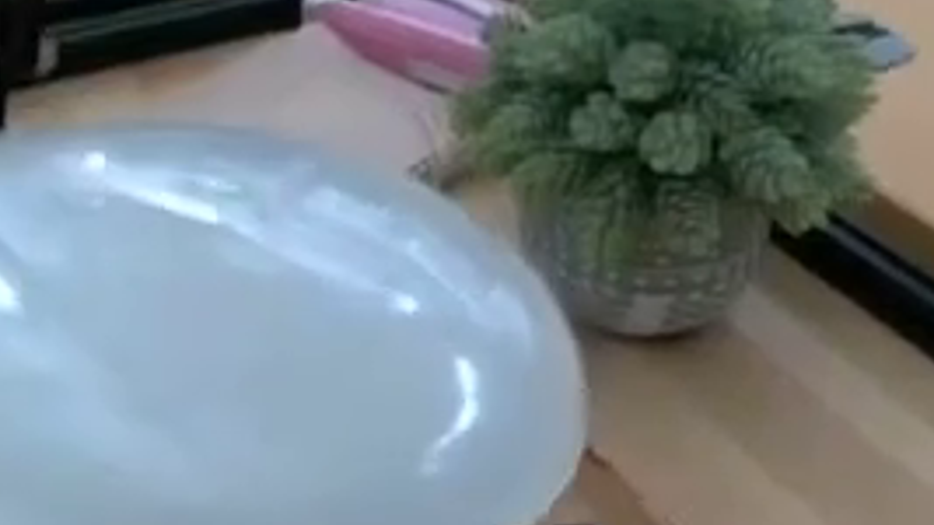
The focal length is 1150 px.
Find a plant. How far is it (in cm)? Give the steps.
Location: (669, 99)
Edge pixels: (502, 25), (867, 106)
Size in the image = sqrt((867 - 502)**2 + (106 - 25)**2) = 374 px
Real size ~ 12.4 cm
Distance from the camera = focal length * real size / size in the image = 1150 * 12.4 / 374 = 38.1 cm
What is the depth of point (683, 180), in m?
0.364
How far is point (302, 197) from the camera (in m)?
0.154
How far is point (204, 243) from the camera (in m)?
0.144
